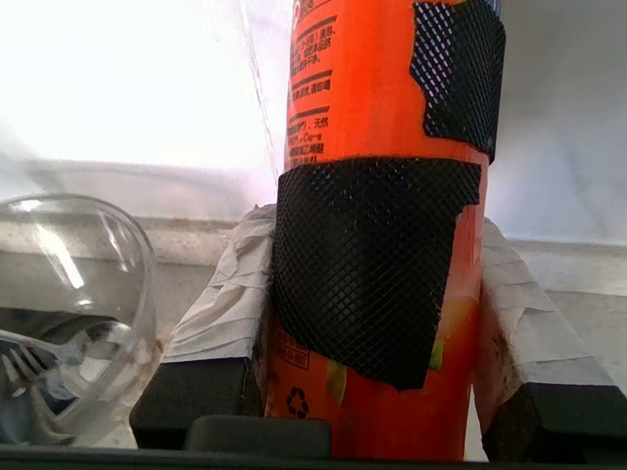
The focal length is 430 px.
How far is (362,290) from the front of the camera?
99 mm

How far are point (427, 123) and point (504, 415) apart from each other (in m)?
0.068

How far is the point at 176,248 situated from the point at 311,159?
10.80 inches

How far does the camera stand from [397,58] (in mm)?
100

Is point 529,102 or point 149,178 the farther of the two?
point 149,178

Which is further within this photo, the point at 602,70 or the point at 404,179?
the point at 602,70

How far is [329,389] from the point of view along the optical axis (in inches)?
4.05

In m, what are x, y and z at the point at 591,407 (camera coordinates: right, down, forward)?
(0.052, 0.032, 0.077)

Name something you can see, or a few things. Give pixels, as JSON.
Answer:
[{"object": "clear glass bowl", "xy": [38, 307]}]

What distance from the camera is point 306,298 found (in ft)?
0.348

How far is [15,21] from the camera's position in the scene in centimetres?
24.1

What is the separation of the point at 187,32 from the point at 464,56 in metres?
0.189

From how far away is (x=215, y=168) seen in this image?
30.8 cm

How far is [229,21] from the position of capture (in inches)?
9.17

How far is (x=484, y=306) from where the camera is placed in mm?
109

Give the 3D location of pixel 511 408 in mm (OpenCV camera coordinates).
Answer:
(41, 36, 87)

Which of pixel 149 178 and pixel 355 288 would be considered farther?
pixel 149 178
